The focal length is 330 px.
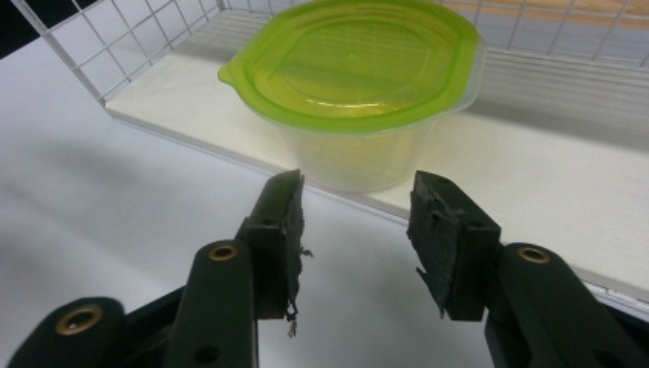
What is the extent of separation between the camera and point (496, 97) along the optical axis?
20.7 cm

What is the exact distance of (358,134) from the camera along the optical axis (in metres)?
0.119

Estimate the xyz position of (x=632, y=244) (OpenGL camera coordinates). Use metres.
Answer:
(0.133, -0.026, -0.143)

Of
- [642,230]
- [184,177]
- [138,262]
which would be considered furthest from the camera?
[184,177]

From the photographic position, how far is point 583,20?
10.75 inches

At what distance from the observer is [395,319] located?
0.150m

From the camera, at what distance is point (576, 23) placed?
0.888ft

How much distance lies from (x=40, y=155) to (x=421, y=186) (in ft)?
0.946

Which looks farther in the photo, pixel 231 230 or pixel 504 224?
pixel 231 230

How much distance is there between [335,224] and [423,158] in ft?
0.200

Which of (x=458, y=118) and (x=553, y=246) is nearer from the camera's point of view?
(x=553, y=246)

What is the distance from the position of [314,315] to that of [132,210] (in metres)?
0.134

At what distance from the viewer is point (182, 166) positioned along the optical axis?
22.5 centimetres

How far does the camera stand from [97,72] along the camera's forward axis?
313mm

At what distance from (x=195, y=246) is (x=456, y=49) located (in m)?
0.165

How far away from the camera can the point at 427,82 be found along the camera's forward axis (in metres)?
0.140

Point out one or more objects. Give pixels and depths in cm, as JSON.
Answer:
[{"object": "tub", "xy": [360, 85], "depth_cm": 14.9}]

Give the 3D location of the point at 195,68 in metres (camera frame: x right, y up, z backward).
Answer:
(-0.105, 0.094, -0.271)
